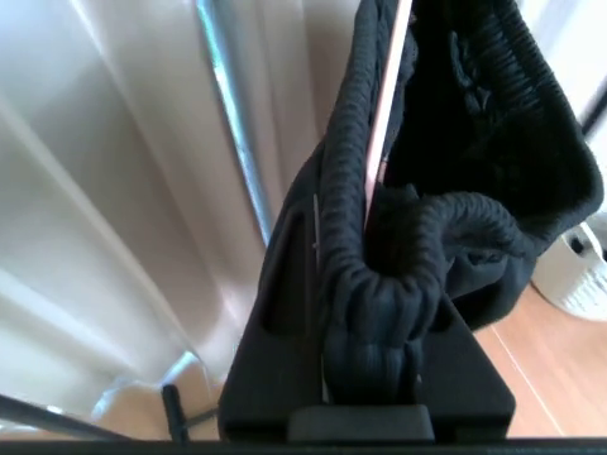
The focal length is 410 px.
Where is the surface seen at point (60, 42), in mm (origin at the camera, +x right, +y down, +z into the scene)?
(-235, -179, 400)

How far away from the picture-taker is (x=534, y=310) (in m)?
1.265

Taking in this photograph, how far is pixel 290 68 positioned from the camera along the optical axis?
1.682ft

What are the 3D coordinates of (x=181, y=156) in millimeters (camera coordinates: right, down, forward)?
(-175, -103, 598)

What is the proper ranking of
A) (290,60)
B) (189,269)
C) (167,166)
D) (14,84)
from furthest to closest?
(189,269) → (167,166) → (290,60) → (14,84)

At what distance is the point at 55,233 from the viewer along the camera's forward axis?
60.0 centimetres

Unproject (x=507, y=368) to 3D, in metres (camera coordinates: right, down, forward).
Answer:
(0.589, 0.406, 1.166)

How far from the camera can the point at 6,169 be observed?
0.488 meters

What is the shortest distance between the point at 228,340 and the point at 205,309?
0.219 m

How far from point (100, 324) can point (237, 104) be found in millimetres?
564

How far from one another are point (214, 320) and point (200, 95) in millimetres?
671

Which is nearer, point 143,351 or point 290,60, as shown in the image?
point 290,60

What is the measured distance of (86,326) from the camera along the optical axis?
81.0 cm

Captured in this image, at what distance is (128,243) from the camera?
659mm

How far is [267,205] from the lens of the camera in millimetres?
679

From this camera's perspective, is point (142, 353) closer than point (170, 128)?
No

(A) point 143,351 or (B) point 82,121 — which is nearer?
(B) point 82,121

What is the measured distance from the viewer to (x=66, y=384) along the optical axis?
3.260ft

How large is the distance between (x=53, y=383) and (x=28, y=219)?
1.937ft

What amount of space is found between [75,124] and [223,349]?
820mm

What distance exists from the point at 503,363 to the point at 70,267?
1131 mm

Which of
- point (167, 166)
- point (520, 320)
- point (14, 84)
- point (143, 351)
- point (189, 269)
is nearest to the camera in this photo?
point (14, 84)

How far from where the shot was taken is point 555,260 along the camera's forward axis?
1.113m
